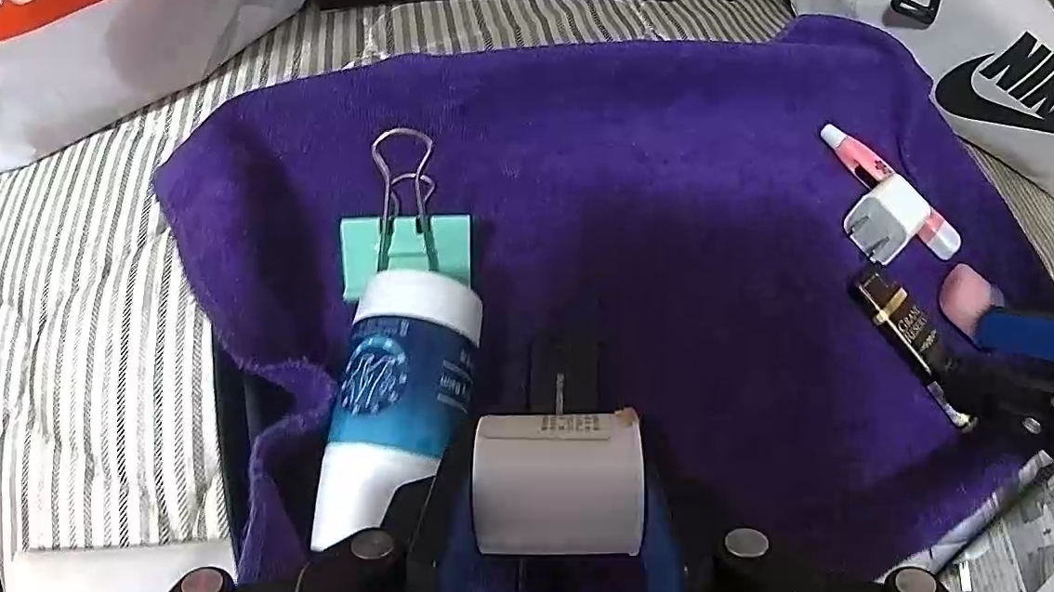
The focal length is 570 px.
(1) Trimming the image from the bottom edge upward, which of the white paper roll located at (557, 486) or the green binder clip stays visible longer?
Solution: The green binder clip.
(2) In a Cartesian frame with y pointing up over the image, would subtracting the y of the green binder clip from the y of the white paper roll give a positive or negative number?
Solution: Negative.
(3) Poking the white paper roll so it drifts toward the green binder clip: right or left side, as the camera sees it?
Solution: Right.
(4) Looking from the camera, where would a wedge on the green binder clip stop it from drifting sideways into the white paper roll, right or left?
Solution: Right.
(5) If you moved straight from the lens to each object at the same pace, which trip, to the green binder clip or the white paper roll, would be slower?
Solution: The green binder clip.
